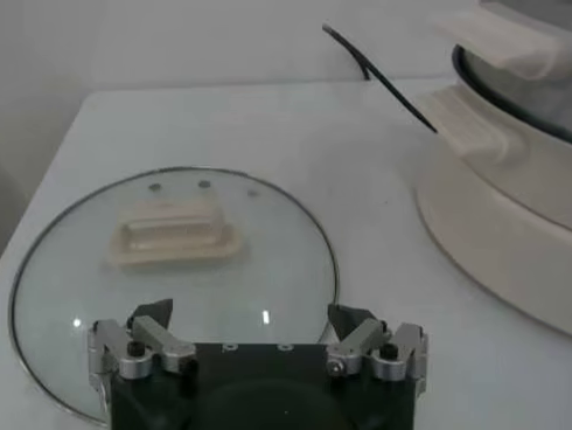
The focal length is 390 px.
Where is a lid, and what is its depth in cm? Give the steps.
Position in the image: (196, 236)
Edge pixels: (12, 336), (319, 224)
Apparent size = √((319 − 12)² + (336 − 224)²) = 327 px
Real size ≈ 28.5 cm
Depth = focal length × real size ÷ apparent size = 390 × 28.5 ÷ 327 = 34.0 cm
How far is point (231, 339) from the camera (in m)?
0.294
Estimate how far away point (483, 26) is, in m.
0.242
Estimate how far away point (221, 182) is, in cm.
43.0
